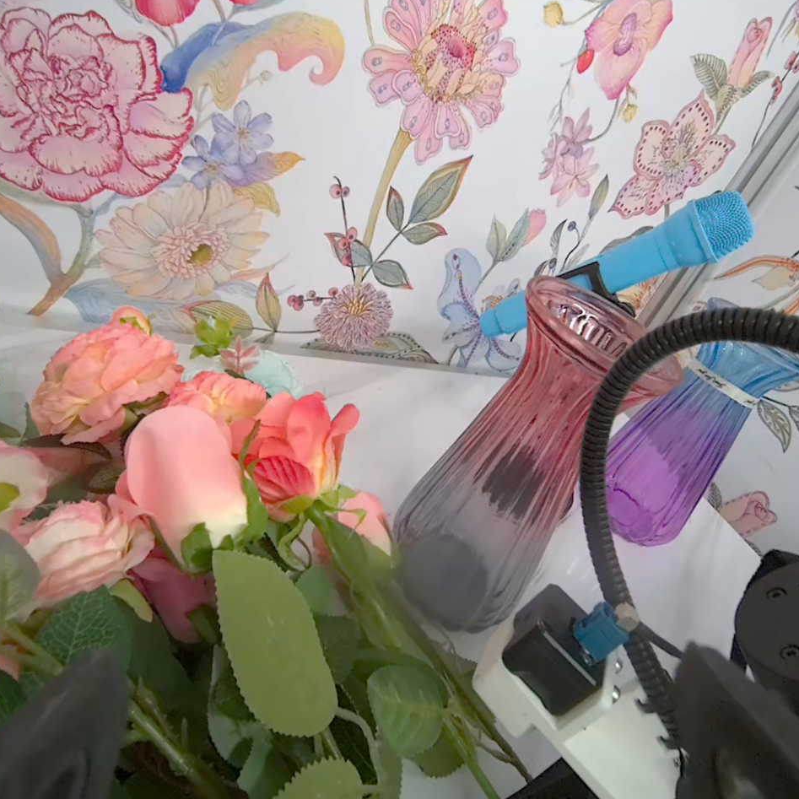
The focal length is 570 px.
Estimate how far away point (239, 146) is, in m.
0.474
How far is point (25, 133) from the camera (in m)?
0.409
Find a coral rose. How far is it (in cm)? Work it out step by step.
Location: (115, 368)
Edge pixels: (71, 341), (126, 412)
Span in the image = sqrt((126 - 71)^2 + (412 - 341)^2) = 90 px
Physical span ≈ 4.5 cm
Depth = focal length * physical span / span in the image = 570 * 4.5 / 90 = 28.5 cm
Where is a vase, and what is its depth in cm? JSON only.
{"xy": [486, 509], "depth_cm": 35.1}
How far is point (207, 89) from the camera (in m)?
0.441
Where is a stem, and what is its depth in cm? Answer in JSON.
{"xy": [402, 139], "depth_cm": 53.2}
